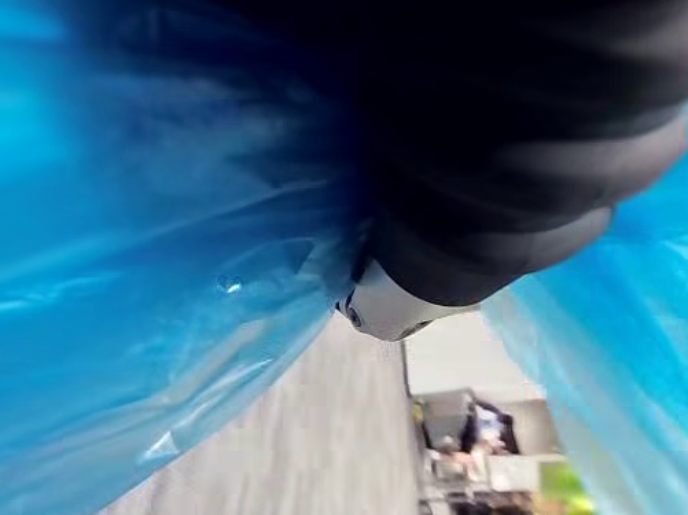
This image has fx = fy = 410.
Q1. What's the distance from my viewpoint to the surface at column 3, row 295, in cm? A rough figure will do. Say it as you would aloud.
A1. eight centimetres

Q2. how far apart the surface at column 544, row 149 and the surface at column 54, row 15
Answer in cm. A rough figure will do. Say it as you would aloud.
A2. nine centimetres

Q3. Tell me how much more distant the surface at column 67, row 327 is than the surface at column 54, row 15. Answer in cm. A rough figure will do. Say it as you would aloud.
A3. two centimetres

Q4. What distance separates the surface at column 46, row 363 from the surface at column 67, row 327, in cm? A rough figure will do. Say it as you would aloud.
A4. one centimetre

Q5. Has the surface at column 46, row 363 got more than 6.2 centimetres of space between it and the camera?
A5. yes

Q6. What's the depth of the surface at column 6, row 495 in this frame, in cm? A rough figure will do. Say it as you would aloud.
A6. eleven centimetres

